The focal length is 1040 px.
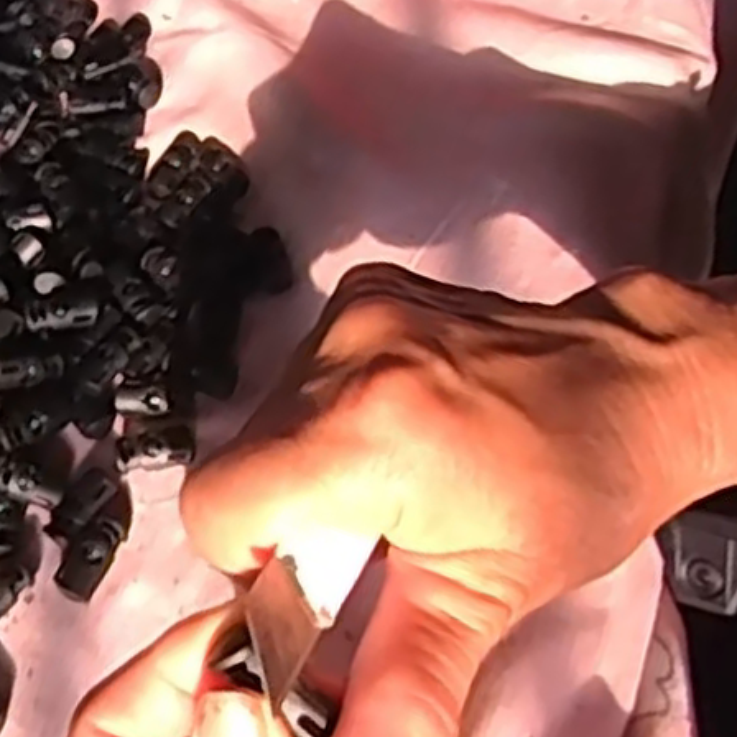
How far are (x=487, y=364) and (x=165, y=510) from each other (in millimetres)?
173

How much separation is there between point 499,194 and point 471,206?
1.3 centimetres

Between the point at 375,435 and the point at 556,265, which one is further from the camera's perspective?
the point at 556,265

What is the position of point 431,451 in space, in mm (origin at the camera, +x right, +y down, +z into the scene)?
(12, 15, 210)

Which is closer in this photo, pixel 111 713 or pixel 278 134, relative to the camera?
pixel 111 713

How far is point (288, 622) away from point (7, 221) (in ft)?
0.844

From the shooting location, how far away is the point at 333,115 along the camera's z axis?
0.447m

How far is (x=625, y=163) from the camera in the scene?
1.421ft

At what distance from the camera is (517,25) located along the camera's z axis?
0.472 meters

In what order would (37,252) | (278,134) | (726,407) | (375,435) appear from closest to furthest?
(375,435)
(726,407)
(37,252)
(278,134)

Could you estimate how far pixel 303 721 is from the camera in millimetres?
204

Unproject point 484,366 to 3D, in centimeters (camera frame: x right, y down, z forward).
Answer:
(2.4, -0.1, 22.8)

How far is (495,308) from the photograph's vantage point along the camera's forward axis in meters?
0.256

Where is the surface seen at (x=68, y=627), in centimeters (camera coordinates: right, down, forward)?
(-9.7, 8.2, 34.5)

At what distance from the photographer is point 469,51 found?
1.540 ft

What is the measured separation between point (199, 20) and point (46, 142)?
0.319 ft

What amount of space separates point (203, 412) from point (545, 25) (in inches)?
9.55

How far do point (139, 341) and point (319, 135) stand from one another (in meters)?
0.126

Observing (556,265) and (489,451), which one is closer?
(489,451)

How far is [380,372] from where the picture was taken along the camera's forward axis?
0.212m

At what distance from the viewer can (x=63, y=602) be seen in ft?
1.142

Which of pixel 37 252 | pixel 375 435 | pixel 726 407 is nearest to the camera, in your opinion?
pixel 375 435

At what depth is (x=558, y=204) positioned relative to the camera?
16.66 inches
